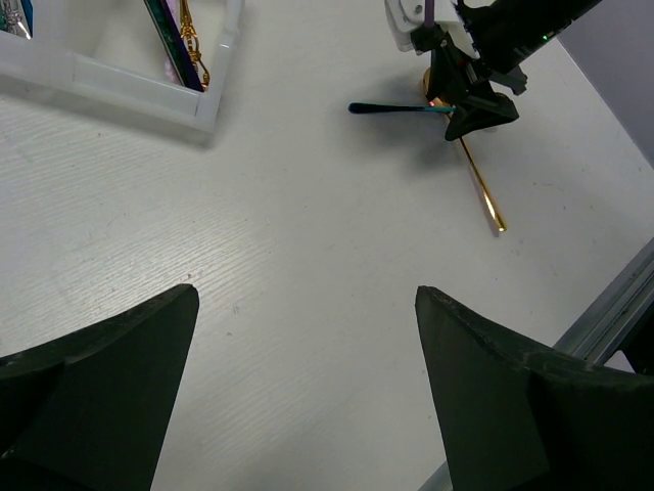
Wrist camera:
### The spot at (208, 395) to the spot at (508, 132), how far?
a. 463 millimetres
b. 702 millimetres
a.

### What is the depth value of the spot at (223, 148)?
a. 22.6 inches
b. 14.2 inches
b.

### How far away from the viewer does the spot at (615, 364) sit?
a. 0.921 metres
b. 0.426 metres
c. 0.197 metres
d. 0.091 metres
b.

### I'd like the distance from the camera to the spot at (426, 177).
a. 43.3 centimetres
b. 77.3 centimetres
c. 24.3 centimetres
a.

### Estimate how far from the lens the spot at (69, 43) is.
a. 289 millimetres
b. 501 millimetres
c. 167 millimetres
a.

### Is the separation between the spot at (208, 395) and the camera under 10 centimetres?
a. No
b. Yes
a.

